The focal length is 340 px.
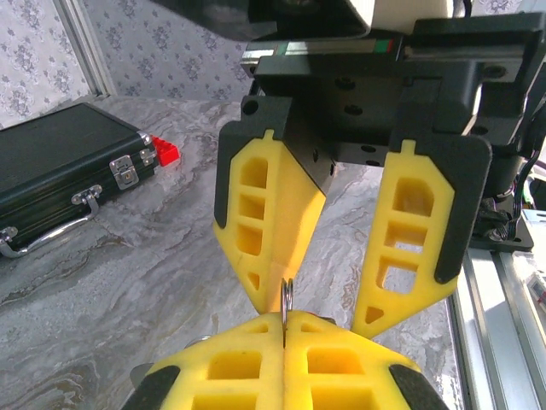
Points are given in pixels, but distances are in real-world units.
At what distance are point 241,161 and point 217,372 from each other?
0.069m

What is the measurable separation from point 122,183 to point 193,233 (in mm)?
123

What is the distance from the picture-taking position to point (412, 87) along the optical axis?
95mm

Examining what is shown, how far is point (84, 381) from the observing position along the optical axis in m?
0.260

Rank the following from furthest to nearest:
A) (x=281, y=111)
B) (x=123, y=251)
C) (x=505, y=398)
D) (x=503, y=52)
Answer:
(x=123, y=251) → (x=505, y=398) → (x=281, y=111) → (x=503, y=52)

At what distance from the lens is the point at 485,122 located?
0.110 m

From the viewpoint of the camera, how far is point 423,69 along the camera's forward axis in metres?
0.094

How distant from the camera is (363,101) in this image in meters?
0.112

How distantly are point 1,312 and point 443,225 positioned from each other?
0.391 meters

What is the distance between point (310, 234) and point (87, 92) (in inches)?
33.15

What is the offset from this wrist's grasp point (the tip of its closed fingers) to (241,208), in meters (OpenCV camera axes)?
(-0.014, -0.034, 0.026)

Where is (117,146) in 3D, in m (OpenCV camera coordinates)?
(-0.196, -0.072, 0.408)

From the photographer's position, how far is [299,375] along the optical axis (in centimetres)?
6.1

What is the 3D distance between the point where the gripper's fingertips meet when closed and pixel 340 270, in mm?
246

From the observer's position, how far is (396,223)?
9.6 cm

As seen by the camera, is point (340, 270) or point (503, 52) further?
point (340, 270)

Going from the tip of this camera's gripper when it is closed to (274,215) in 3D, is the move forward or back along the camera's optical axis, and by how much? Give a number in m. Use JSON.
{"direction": "forward", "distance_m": 0.020}

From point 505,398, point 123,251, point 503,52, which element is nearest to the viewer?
point 503,52

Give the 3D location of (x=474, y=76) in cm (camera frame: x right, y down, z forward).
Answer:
(5.4, -3.5, 9.0)

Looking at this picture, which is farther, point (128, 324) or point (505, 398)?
point (128, 324)

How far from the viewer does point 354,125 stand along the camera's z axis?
12.9cm

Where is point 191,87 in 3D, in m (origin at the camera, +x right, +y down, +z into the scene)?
(-0.198, -0.272, 0.769)

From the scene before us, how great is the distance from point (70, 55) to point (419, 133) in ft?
2.849

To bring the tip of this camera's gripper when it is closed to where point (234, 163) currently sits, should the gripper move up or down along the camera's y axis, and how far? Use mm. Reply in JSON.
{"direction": "up", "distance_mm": 50}

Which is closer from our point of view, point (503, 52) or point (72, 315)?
point (503, 52)

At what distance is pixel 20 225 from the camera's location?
1.166ft
